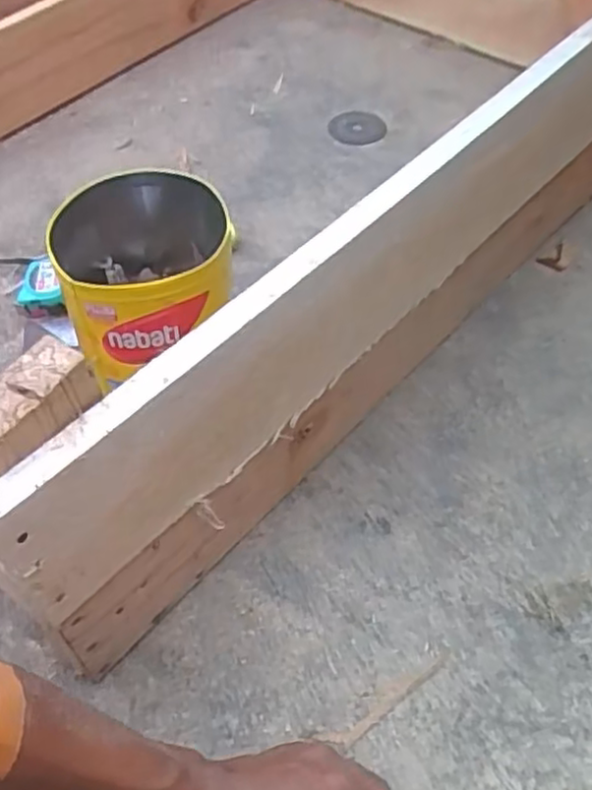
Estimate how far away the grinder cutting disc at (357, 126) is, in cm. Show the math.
Edges: (327, 128), (387, 128)
Physical size ≈ 7.9 cm
Apparent size = 387 - 327 = 60 px
Focal length ≈ 710 px
Distance from the camera = focal length * physical size / apparent size = 710 * 7.9 / 60 = 93.5 cm
